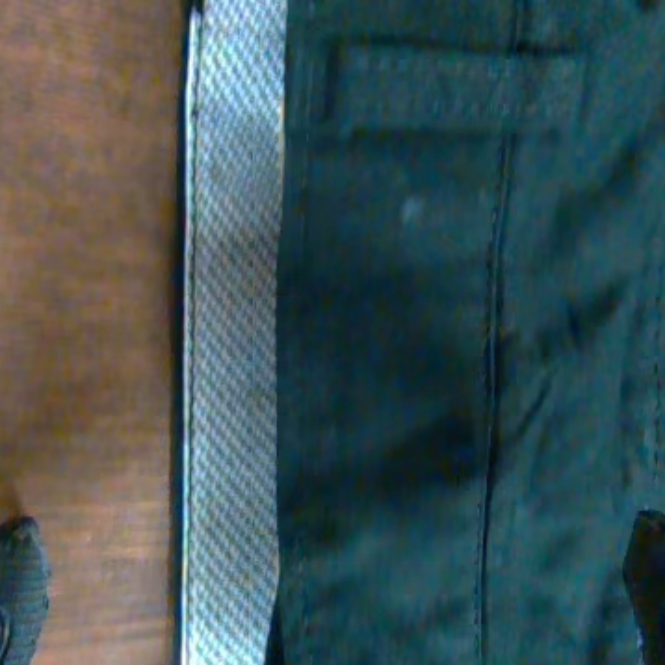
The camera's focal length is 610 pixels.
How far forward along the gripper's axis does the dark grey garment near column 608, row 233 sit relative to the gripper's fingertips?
7.9 cm
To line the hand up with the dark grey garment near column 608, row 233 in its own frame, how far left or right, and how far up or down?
6.9 cm to the right and 2.8 cm up
